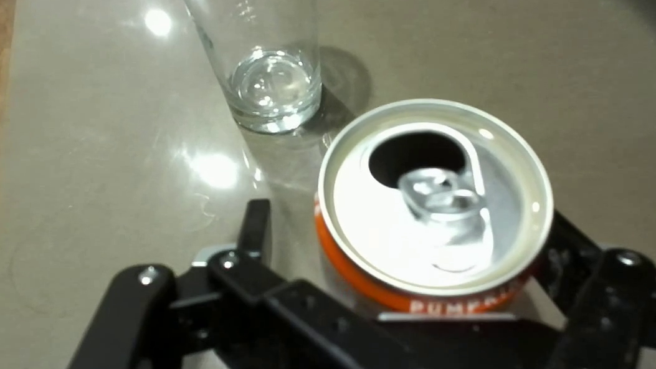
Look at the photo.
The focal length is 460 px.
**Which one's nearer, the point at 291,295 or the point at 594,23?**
point at 291,295

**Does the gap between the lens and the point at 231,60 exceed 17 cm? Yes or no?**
Yes.

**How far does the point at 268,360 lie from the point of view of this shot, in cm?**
10.0

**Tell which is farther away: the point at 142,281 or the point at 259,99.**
point at 259,99

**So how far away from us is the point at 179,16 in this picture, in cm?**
35.5

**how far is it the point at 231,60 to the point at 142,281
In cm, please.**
15.9

